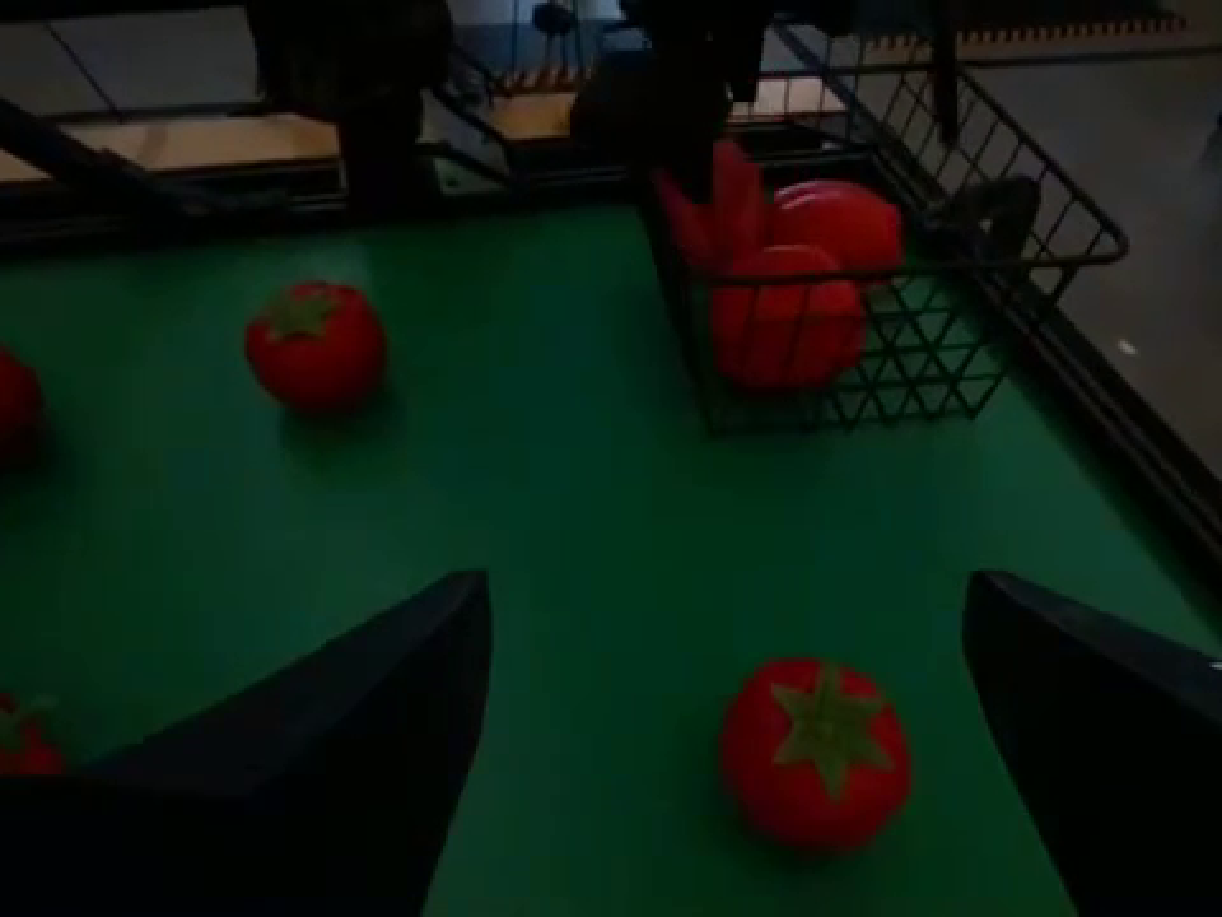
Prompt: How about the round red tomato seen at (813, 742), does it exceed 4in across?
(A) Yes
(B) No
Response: B

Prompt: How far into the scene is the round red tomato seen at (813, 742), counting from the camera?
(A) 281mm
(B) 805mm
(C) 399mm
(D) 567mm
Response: A

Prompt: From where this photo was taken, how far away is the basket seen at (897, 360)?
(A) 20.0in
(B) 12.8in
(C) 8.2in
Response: A

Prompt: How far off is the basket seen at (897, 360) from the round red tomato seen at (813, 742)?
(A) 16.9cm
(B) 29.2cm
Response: B

